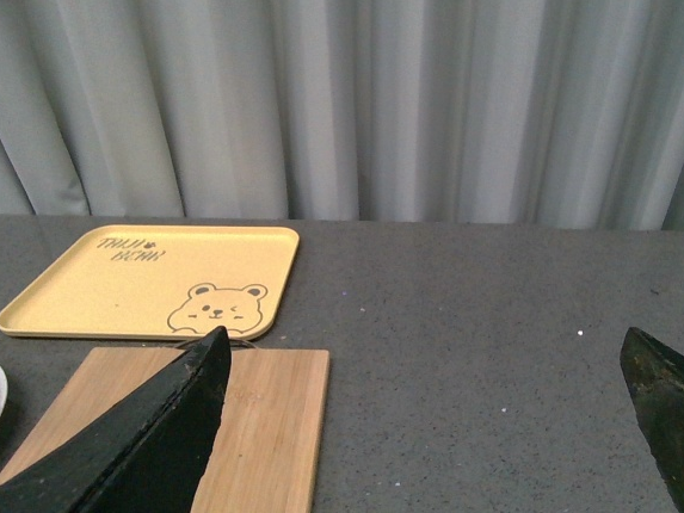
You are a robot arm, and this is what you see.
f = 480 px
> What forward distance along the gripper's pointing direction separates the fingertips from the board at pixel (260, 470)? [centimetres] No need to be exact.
15
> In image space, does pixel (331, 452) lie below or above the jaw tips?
below
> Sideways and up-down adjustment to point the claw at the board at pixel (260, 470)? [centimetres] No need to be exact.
10 to the left; 27 down
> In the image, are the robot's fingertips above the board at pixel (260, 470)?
yes
